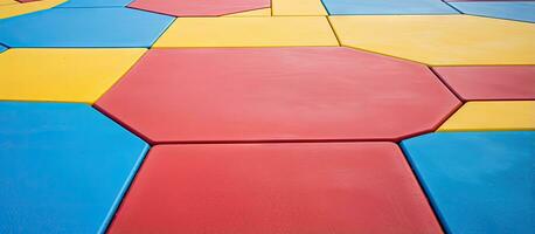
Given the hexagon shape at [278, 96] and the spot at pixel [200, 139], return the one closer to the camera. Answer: The spot at pixel [200, 139]
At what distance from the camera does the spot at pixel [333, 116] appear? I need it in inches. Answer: Roughly 27.6 in
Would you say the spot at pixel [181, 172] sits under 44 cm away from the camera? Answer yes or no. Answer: No
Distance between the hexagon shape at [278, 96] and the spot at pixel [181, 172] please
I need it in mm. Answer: Roughly 228 mm
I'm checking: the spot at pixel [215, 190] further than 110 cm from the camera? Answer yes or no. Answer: No
